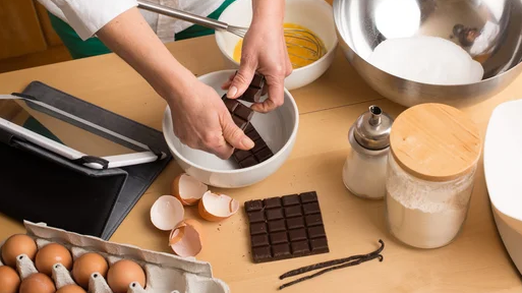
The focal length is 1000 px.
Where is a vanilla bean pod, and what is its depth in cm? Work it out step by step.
Location: (331, 262)
Edge pixels: (280, 277), (383, 248)
Span in pixels = sqrt((383 - 280)^2 + (277 - 248)^2) = 107 px
Physical span ≈ 13.2 cm
Depth = focal length * physical span / span in pixels = 1000 * 13.2 / 107 = 123.4 cm
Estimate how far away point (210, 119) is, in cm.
125.2
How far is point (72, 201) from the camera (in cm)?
127.9
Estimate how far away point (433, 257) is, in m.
1.247
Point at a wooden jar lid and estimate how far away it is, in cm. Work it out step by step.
Location: (435, 142)
Edge pixels: (390, 132), (480, 152)
Span in pixels = sqrt((480 - 390)^2 + (152 - 132)^2) = 92 px
Physical span ≈ 10.9 cm
Depth = focal length * physical span / span in pixels = 1000 * 10.9 / 92 = 118.5 cm
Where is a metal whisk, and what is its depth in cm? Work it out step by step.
Location: (290, 35)
Edge pixels: (137, 4), (325, 49)
Span in pixels = sqrt((325 - 137)^2 + (49 - 4)^2) = 193 px
Physical span ≈ 28.4 cm
Depth = focal length * physical span / span in pixels = 1000 * 28.4 / 193 = 147.2 cm
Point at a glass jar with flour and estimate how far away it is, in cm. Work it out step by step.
Location: (430, 174)
Edge pixels: (420, 247), (440, 104)
Span in pixels = sqrt((440 - 420)^2 + (247 - 104)^2) = 144 px
Physical span ≈ 17.2 cm
Depth = focal length * physical span / span in pixels = 1000 * 17.2 / 144 = 119.4 cm
